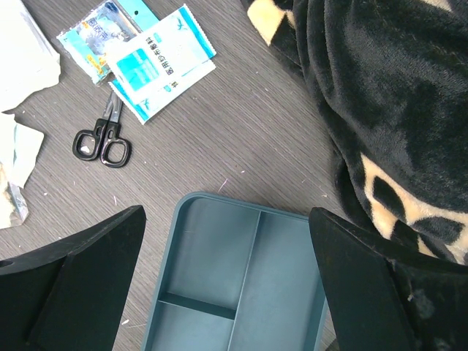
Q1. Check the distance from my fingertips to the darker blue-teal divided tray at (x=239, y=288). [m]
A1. Approx. 0.166 m.

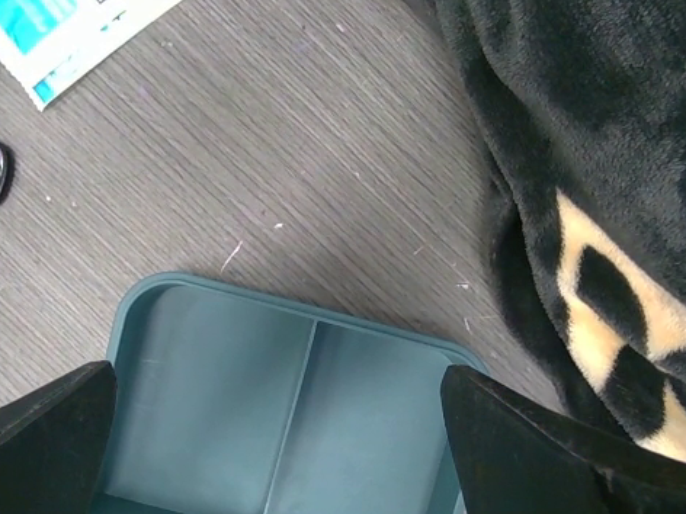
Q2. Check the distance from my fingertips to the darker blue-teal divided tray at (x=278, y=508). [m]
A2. Approx. 0.132 m.

